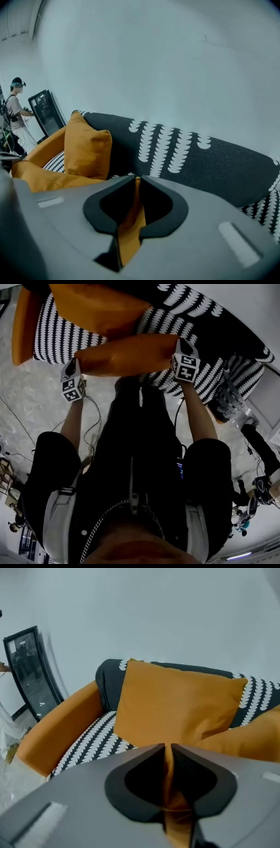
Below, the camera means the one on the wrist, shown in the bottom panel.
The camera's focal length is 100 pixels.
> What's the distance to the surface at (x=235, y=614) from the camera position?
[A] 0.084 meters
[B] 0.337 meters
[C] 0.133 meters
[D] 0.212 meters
[D]
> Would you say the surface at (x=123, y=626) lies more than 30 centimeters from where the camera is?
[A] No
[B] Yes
[B]
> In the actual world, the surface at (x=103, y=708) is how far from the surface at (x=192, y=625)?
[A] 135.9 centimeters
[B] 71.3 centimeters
[B]
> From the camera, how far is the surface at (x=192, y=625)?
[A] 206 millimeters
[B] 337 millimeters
[B]
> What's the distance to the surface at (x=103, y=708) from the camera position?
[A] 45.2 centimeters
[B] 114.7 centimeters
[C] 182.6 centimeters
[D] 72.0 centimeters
[D]
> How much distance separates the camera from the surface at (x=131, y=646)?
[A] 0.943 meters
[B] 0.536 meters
[B]
